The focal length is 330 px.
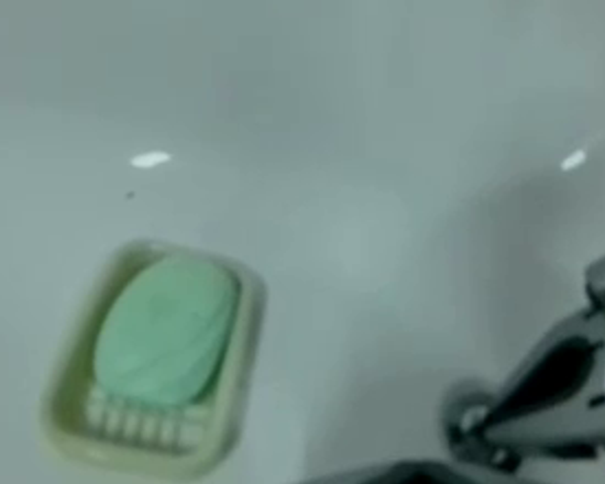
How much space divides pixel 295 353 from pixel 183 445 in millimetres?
77

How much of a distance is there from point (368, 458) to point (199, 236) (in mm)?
167

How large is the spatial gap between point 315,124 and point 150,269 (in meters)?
0.161

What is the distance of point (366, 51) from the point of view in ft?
0.788

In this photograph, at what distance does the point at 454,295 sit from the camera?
0.847ft

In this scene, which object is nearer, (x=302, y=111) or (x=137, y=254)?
(x=137, y=254)

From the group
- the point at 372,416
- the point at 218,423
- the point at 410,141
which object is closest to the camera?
the point at 218,423

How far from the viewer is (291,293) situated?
21.4 centimetres

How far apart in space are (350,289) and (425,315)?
64mm

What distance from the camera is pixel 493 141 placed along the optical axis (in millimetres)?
256

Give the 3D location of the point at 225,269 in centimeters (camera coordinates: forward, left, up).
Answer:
(19.2, 4.3, -1.5)

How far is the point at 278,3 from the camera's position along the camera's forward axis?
222 millimetres

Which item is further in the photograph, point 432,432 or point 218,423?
point 432,432

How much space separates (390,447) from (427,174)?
22.0 cm

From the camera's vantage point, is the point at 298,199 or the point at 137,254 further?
the point at 298,199

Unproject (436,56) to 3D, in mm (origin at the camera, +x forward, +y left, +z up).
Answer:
(238, -96, 152)

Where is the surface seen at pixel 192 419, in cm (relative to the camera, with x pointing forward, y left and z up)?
(13.8, 5.2, -7.5)

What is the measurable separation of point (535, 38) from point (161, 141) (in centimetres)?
30.5

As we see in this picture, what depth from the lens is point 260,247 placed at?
0.759 ft

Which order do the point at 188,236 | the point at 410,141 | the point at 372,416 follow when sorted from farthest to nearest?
1. the point at 410,141
2. the point at 188,236
3. the point at 372,416

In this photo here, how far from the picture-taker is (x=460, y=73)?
9.53 inches

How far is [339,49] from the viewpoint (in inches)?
9.45

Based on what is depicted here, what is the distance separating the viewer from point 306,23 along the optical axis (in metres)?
0.230
